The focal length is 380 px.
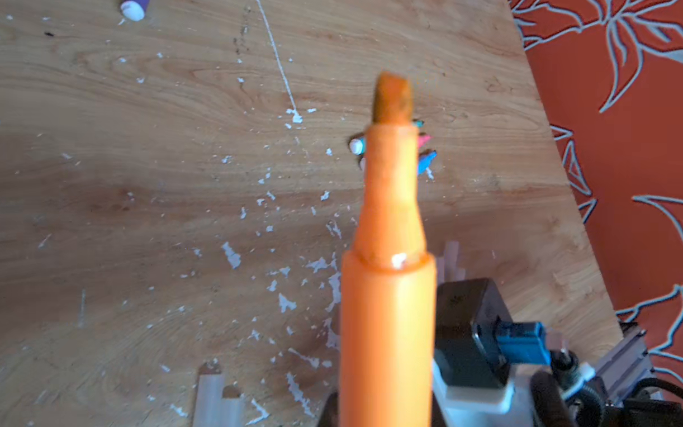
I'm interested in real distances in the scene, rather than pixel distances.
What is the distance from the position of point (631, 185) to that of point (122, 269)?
0.78 m

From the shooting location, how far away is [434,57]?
1.717ft

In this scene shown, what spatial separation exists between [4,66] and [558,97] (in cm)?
83.4

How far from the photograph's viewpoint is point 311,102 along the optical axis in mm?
380

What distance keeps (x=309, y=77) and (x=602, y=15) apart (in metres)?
0.63

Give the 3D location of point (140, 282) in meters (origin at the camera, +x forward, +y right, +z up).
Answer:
(0.263, -0.132, -0.042)

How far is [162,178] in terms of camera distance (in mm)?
287

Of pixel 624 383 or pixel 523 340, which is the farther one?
pixel 624 383

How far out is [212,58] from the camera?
33.4cm

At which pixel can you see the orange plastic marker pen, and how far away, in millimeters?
(387, 338), 57 millimeters

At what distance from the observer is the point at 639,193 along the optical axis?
0.64 meters

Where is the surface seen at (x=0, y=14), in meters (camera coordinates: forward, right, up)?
(0.260, -0.221, 0.122)

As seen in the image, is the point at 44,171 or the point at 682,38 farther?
the point at 682,38

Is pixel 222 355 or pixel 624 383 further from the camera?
pixel 624 383

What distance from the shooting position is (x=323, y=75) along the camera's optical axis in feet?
1.31

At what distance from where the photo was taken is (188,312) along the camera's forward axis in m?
0.27

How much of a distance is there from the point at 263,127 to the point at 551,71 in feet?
2.23

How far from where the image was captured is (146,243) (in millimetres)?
271
